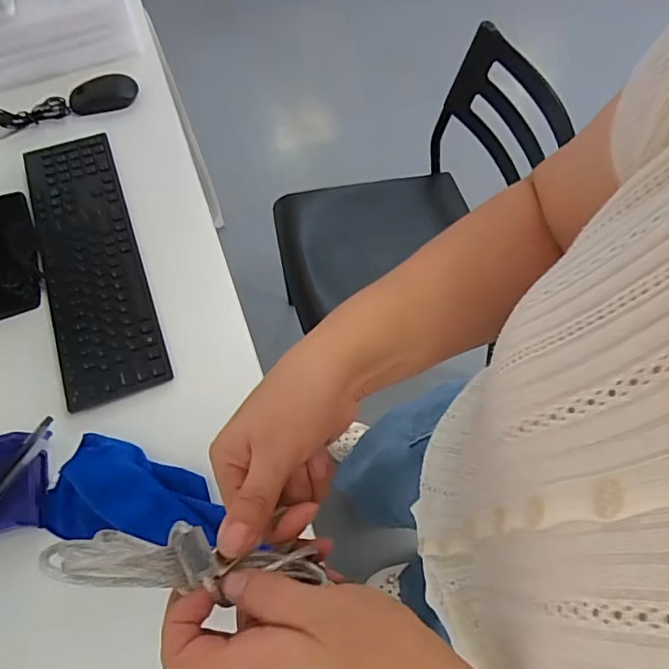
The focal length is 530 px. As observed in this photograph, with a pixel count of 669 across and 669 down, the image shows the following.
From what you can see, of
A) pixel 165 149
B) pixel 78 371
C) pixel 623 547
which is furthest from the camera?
pixel 165 149

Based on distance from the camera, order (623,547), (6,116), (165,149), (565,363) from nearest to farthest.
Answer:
(623,547) < (565,363) < (6,116) < (165,149)

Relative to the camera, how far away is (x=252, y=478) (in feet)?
0.889

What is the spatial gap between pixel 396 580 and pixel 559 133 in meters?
0.932

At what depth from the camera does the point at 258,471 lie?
0.270m

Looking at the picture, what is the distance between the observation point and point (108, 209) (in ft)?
2.429

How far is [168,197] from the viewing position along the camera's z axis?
98.8cm

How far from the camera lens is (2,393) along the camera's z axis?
2.415ft

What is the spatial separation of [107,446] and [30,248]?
12.56 inches

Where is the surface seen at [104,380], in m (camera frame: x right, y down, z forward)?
(-0.271, 0.055, 0.626)

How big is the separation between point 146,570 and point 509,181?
36.64 inches

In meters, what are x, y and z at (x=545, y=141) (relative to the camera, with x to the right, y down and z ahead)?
(0.363, -0.331, 0.909)

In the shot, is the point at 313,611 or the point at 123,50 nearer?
the point at 313,611

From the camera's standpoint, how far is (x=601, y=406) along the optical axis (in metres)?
0.200

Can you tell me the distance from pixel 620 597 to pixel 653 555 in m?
0.021

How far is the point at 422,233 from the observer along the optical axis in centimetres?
118.1

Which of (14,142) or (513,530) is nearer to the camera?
(513,530)

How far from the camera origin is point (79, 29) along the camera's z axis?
810 millimetres

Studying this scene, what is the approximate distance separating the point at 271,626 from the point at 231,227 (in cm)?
152.9

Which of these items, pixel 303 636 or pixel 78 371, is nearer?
pixel 303 636

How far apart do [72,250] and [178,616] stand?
591mm

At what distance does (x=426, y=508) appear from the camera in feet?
1.410

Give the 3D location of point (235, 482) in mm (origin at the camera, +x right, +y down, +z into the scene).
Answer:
(-53, 79, 285)
